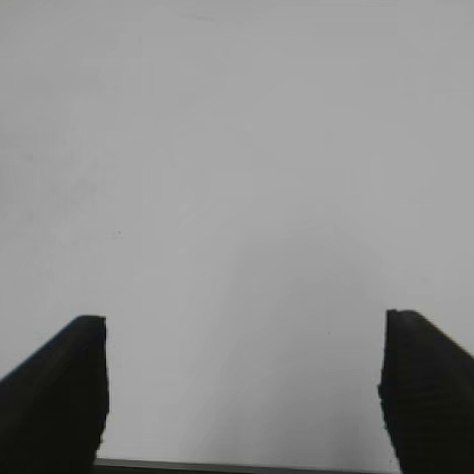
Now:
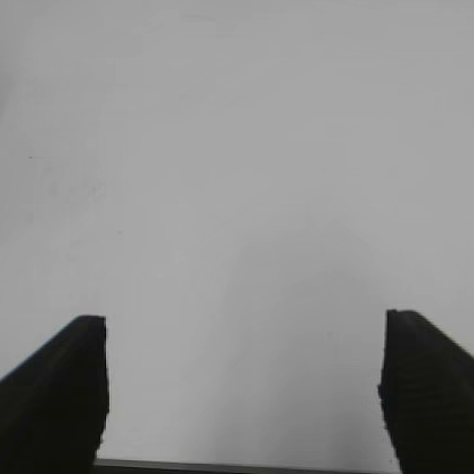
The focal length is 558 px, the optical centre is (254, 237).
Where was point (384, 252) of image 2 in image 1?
[384, 252]
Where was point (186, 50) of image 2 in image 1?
[185, 50]
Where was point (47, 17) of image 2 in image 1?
[46, 17]
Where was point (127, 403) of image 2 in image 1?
[127, 404]
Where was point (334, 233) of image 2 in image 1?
[333, 233]
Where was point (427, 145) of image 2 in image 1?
[427, 145]
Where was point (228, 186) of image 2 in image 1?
[227, 186]
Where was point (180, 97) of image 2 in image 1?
[179, 97]
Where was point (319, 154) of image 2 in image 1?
[319, 154]
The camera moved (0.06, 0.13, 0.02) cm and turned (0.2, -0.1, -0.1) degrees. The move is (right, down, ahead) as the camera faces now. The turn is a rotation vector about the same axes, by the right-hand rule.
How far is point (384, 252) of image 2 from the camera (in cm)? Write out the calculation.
Same point in image 1: (384, 252)
Lens distortion: small
Corrected for the turn = (384, 252) rotated by (-0.2, 0.1, 0.1) degrees = (385, 254)
Shift in y = 254 - 252 = 2 px, too small to triangulate
Depth by eye ~ 41.3 cm
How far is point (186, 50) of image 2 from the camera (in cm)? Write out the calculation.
Same point in image 1: (185, 50)
Lens distortion: small
Corrected for the turn = (185, 50) rotated by (-0.2, 0.1, 0.1) degrees = (186, 52)
Shift in y = 52 - 50 = 2 px, too small to triangulate
Depth by eye ~ 54.8 cm
